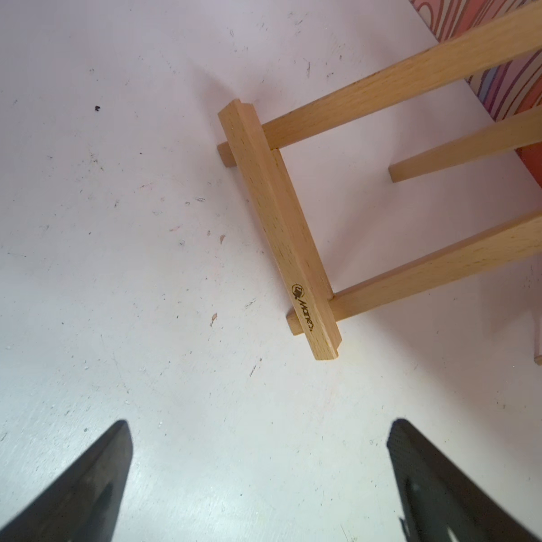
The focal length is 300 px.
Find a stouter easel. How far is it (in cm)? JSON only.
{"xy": [250, 149], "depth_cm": 21.2}
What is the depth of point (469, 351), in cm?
41.5
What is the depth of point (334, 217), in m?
0.316
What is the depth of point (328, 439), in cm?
28.6
